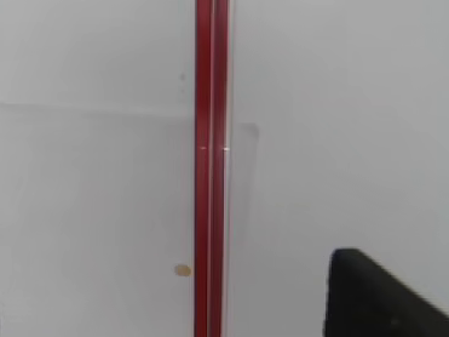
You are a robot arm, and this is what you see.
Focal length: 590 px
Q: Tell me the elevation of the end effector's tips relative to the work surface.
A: The tool tip's height over the work surface is 0.087 meters.
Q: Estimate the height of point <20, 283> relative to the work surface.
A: Point <20, 283> is 0.000 meters above the work surface.
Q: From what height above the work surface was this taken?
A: The camera is 0.191 meters above the work surface.
